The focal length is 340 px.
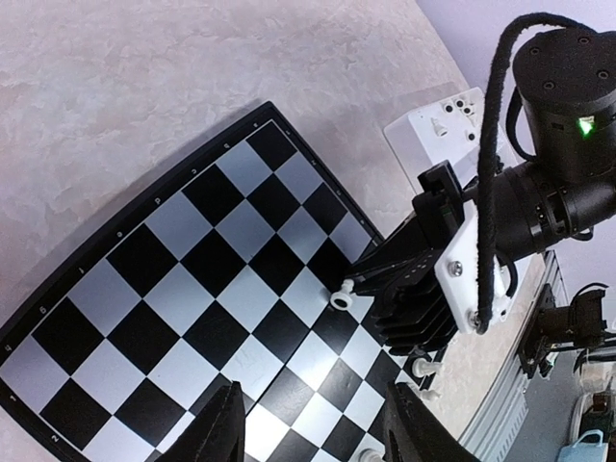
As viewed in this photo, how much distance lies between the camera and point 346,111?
1.076 feet

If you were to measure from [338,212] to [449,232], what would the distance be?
0.10m

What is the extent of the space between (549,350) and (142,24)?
0.72m

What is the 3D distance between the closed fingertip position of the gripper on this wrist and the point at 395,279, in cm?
6.9

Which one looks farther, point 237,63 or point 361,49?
point 361,49

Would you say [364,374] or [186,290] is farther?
[364,374]

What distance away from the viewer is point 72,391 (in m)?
0.14

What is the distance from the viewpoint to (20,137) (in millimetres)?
161

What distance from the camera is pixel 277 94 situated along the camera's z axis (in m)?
0.28

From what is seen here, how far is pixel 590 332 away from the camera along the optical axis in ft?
1.20

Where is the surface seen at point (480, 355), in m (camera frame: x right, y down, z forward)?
(0.214, 0.154, 0.369)

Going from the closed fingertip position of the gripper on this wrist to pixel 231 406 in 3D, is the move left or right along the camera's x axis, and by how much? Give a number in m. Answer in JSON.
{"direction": "left", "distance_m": 0.023}

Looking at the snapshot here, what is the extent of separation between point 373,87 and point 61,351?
0.39m

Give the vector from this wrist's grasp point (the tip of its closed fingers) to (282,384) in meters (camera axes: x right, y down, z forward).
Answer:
(-0.019, 0.050, 0.114)

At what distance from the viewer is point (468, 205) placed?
0.17 m

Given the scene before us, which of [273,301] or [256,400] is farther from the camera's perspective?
[273,301]

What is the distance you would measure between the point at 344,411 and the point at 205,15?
35.6 centimetres

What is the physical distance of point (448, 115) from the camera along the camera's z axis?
0.44m

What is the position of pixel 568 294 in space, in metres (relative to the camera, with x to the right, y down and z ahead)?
(0.603, 0.145, 0.624)

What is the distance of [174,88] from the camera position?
231 millimetres

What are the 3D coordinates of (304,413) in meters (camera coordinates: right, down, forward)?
(-0.003, 0.125, 0.211)

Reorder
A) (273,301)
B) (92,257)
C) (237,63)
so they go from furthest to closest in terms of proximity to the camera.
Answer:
1. (237,63)
2. (273,301)
3. (92,257)

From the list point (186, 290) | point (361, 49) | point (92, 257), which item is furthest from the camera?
point (361, 49)

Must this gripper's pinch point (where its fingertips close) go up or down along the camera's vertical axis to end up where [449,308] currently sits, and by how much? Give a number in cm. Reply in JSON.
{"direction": "up", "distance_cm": 1.8}

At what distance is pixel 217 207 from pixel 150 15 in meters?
0.19

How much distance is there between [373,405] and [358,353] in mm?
48

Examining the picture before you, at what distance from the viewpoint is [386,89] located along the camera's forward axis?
14.90 inches
